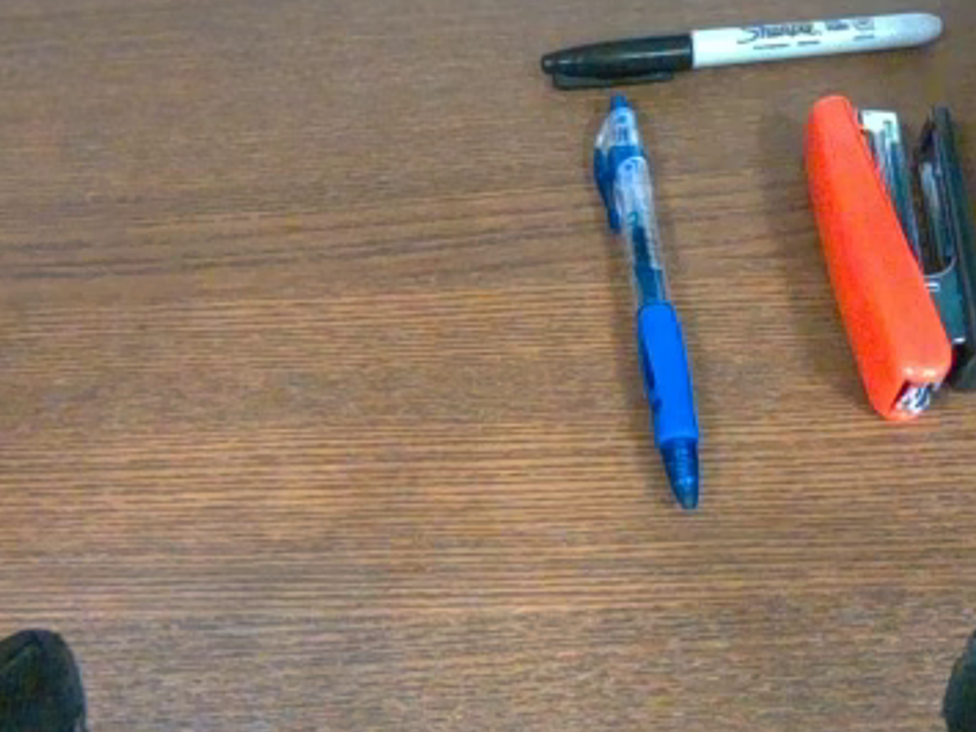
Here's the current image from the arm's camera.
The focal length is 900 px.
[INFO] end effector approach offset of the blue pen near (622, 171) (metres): 0.198
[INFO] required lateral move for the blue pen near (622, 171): right
